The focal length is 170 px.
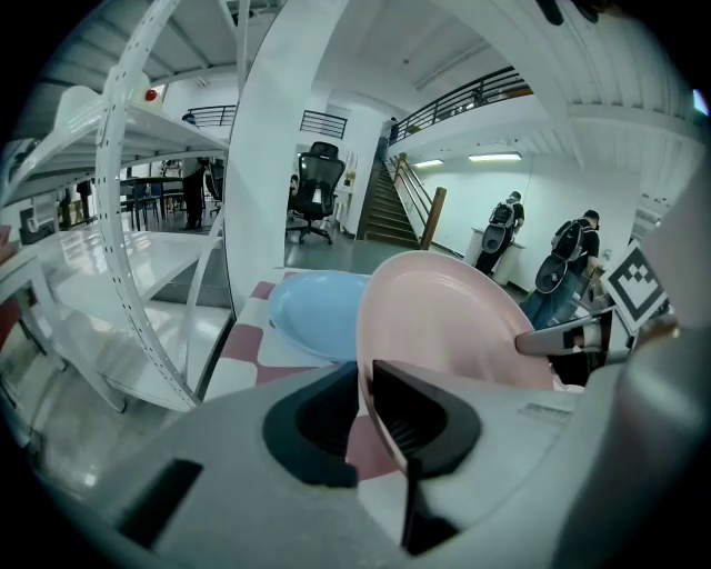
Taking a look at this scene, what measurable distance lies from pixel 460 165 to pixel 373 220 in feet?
9.749

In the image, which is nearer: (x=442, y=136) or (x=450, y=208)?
(x=442, y=136)

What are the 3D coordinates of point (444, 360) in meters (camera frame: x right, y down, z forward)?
(0.080, 0.076, 0.139)

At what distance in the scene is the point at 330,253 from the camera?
1847mm

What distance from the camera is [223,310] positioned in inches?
31.68

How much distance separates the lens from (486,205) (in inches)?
116.81

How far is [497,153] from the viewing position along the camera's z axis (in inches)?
81.84

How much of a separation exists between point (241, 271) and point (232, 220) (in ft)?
0.723

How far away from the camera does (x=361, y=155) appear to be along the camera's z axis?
248.7 cm

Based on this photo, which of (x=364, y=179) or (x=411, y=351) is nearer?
(x=411, y=351)

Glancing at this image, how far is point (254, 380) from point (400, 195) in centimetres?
490.5

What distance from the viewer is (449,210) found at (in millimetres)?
3941

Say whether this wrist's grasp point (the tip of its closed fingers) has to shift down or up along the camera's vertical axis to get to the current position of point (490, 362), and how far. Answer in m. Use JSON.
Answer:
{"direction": "down", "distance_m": 0.034}

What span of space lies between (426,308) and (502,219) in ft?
9.803

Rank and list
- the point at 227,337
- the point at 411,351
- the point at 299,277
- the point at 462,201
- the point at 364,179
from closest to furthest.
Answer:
1. the point at 411,351
2. the point at 299,277
3. the point at 227,337
4. the point at 364,179
5. the point at 462,201

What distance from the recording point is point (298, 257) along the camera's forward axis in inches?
62.12

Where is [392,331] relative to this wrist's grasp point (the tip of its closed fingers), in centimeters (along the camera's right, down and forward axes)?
(1.9, -1.0, 2.6)

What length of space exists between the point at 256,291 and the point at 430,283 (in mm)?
309

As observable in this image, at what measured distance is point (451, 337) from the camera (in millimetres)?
151

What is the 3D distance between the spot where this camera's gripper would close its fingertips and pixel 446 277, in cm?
12.3

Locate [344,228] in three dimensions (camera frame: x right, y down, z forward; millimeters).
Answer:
(-274, -924, 2926)

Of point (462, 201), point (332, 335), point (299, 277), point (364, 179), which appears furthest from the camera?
point (462, 201)

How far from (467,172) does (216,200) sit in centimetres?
578.0

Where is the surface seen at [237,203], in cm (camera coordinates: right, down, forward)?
(-45.6, -28.2, 50.9)

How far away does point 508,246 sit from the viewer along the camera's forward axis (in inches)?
86.87

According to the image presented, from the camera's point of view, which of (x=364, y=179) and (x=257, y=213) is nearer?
(x=257, y=213)

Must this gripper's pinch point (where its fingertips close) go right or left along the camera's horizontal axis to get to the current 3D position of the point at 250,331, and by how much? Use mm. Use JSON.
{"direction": "left", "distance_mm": 169}
